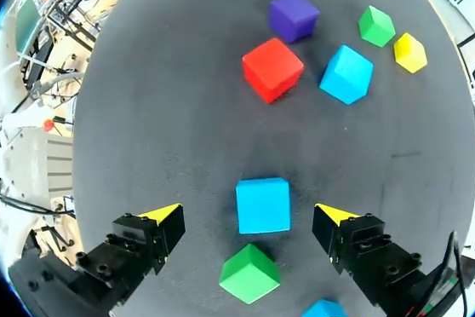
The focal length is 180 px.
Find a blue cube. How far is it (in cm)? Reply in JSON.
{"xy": [264, 205], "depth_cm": 9.7}
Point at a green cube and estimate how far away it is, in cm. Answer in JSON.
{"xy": [248, 273], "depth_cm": 9.3}
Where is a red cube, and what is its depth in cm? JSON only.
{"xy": [272, 71], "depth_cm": 10.6}
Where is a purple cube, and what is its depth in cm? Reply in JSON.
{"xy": [294, 17], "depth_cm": 11.0}
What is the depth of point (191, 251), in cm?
12.3
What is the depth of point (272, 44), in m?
0.11
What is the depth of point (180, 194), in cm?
12.8
